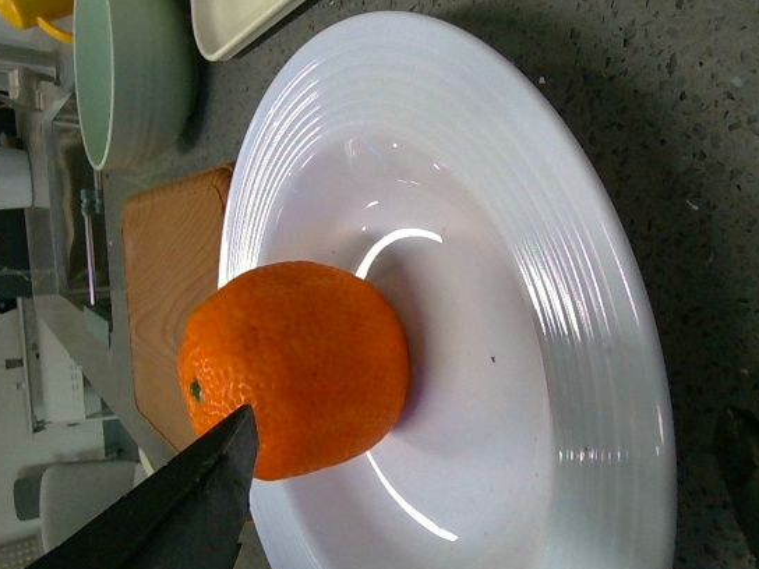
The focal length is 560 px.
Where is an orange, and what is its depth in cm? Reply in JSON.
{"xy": [296, 374], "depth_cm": 15.8}
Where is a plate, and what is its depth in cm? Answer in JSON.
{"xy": [540, 275], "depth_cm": 11.5}
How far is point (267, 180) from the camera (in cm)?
21.1
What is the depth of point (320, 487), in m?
0.220
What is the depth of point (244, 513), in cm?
9.4
